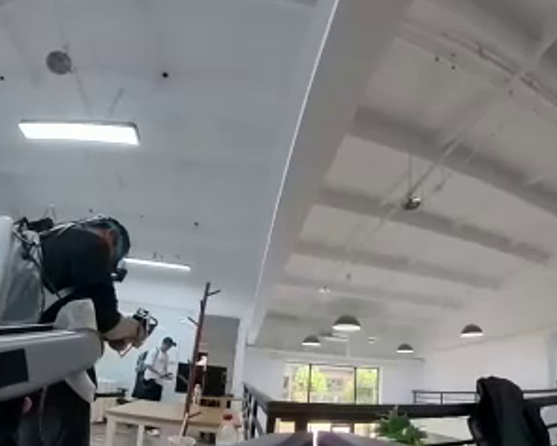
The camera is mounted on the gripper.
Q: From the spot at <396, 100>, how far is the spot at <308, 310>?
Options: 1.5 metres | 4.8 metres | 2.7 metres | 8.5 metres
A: 4.8 metres
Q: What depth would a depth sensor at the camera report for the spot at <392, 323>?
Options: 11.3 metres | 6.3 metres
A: 6.3 metres
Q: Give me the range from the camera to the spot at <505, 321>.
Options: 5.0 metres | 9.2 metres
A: 5.0 metres
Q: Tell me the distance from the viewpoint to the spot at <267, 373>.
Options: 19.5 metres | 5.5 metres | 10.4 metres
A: 5.5 metres
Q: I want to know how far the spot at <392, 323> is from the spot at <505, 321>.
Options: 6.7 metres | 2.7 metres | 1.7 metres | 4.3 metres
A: 2.7 metres
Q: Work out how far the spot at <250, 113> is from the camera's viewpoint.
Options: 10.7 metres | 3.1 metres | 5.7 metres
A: 3.1 metres
